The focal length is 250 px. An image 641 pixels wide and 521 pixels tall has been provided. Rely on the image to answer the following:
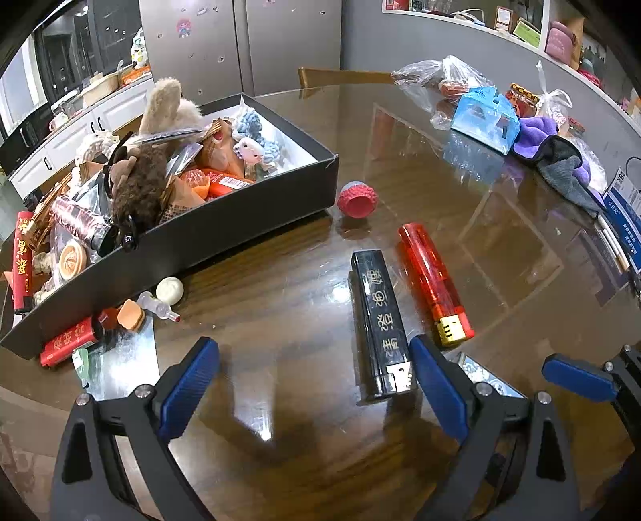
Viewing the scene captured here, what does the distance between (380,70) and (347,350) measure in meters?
1.199

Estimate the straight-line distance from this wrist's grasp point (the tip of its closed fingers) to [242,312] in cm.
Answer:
4.1

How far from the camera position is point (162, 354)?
11.6cm

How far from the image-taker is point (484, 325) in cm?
12.4

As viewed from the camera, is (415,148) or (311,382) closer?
(311,382)

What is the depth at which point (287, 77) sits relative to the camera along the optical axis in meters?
0.917

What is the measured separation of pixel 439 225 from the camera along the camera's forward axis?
16.9 cm

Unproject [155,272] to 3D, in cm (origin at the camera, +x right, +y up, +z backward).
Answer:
(-9.5, -0.3, -12.6)

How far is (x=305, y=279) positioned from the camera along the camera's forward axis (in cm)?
14.4

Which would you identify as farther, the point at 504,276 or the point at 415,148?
the point at 415,148

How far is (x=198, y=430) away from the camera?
0.312 ft

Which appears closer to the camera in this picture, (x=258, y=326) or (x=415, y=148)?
(x=258, y=326)

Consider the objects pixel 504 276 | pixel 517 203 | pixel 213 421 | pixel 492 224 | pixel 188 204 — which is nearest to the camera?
pixel 213 421

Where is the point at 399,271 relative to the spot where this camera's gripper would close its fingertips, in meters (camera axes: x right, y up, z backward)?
(0.053, 0.033, -0.016)

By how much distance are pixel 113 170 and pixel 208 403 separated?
0.445ft

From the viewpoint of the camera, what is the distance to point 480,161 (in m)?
0.234

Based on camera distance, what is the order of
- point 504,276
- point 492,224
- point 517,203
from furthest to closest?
point 517,203, point 492,224, point 504,276

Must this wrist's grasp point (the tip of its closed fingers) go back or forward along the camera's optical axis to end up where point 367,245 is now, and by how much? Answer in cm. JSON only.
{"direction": "forward", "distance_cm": 2.7}

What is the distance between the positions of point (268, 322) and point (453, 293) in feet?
0.344

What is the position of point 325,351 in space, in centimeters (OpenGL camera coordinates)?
(0.6, -4.2, -12.1)

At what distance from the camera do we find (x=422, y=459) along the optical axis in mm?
86

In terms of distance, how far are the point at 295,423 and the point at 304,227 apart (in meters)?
0.121

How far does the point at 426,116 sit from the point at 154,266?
405 mm

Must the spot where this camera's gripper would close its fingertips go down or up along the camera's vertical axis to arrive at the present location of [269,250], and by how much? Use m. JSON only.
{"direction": "up", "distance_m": 0.046}

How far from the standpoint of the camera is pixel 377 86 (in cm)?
39.2

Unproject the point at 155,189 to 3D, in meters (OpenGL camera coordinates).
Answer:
(-0.085, 0.042, -0.107)

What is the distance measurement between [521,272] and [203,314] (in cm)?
23.1
